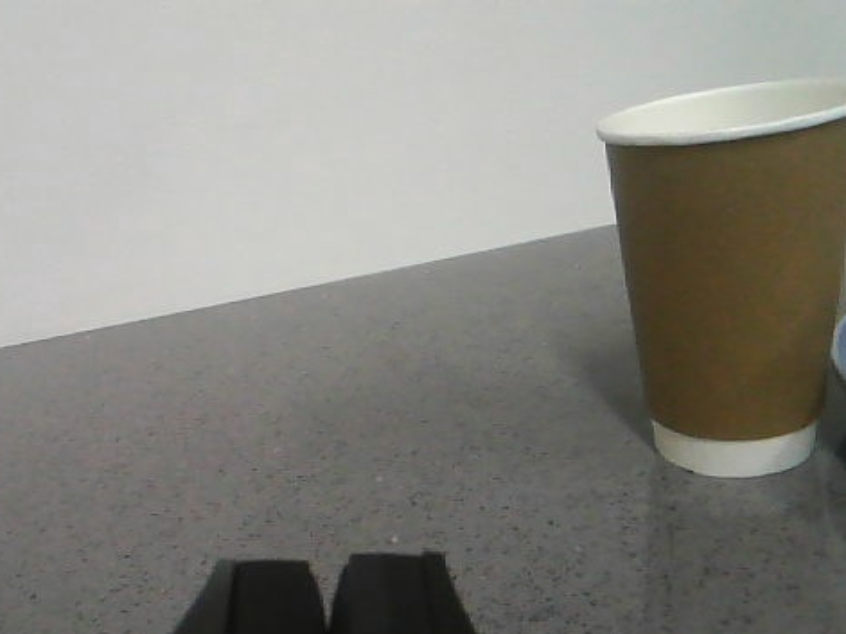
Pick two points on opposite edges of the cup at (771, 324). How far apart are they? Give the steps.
Real size ~ 14.5 cm
Opposite edges: (729, 88), (797, 463)
Size in the image = sqrt((797 - 729)**2 + (463 - 88)**2) = 381 px
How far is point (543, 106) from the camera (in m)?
0.66
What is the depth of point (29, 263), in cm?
67.8
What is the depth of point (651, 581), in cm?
29.7
